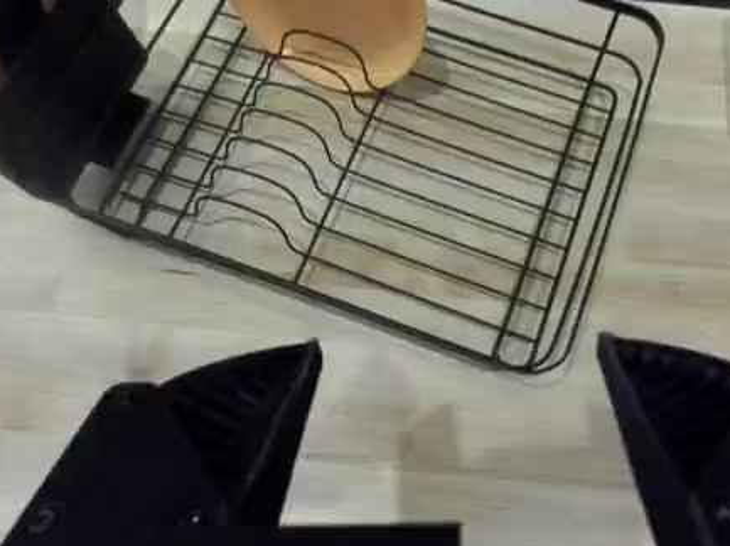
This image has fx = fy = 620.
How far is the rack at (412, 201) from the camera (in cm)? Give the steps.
True span: about 40.4 cm
Edge pixels: (184, 60), (616, 204)
Apparent span = sqrt((616 - 184)^2 + (204 - 60)^2) = 455 px
Depth = focal length * true span / apparent span = 620 * 40.4 / 455 = 55.1 cm
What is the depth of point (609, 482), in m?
0.462
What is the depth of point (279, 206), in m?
0.519
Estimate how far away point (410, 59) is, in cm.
49.9
